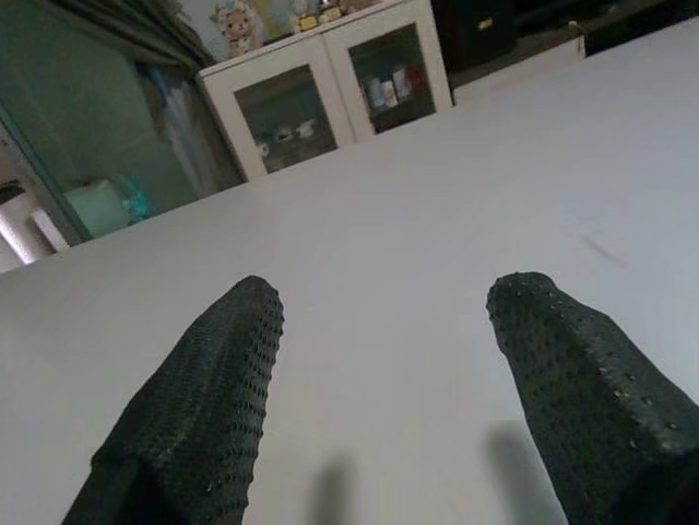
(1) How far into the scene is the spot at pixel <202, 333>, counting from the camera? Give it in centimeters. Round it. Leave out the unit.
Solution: 8
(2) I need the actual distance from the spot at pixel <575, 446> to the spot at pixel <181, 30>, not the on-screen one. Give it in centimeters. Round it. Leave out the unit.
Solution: 132
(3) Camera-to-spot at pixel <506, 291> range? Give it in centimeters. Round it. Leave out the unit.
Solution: 10
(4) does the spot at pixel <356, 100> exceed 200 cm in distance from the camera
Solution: no
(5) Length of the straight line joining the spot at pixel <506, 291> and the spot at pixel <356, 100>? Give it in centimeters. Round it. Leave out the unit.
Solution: 111
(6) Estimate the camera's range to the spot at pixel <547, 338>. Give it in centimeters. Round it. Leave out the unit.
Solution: 8
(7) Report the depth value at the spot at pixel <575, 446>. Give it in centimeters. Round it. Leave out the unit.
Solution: 7
